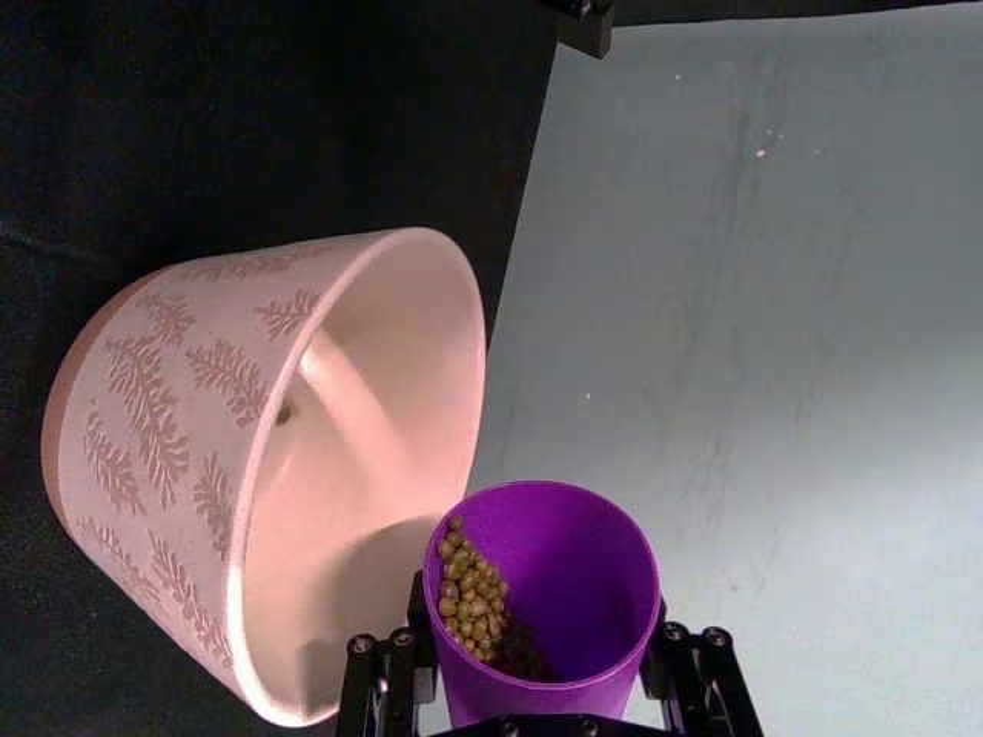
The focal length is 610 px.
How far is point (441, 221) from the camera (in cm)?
34.8
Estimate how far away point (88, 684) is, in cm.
18.2
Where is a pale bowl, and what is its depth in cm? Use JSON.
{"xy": [309, 462], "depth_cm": 22.9}
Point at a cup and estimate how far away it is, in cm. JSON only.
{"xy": [553, 590], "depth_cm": 16.8}
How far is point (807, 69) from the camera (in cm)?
69.7
